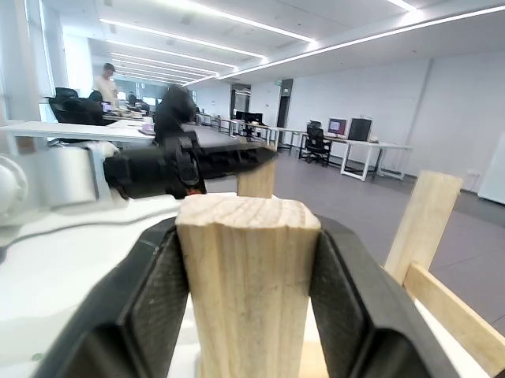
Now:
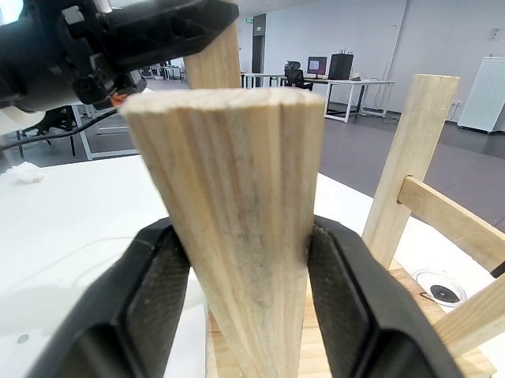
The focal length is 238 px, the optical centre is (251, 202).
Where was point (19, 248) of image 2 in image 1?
[46, 271]
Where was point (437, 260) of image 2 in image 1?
hidden
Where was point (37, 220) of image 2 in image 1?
[66, 246]
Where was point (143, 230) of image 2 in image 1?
on the gripper
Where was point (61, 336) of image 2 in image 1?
on the gripper
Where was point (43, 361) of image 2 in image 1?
on the gripper
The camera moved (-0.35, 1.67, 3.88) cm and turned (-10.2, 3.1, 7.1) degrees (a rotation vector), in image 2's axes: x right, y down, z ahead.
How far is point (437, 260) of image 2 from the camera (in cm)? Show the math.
Match in image 1: hidden, so can't triangulate
Depth by eye: about 34.4 cm
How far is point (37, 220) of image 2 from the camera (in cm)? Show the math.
Match in image 1: (66, 246)
Lens distortion: small
With the camera's turn undone = (66, 246) rotated by (10.2, -3.1, -7.1) degrees = (54, 228)
Disparity in x = 54 - 37 = 17 px
Pixels from centre = 54 - 251 = -197 px
Depth = (focal length * move right - pixels from centre * move ahead) / disparity = (238 * (-0.35) - (-197) * 3.88) / 17 = (-83.3 - (-764.36)) / 17 = 681.06 / 17 = 40.1 cm
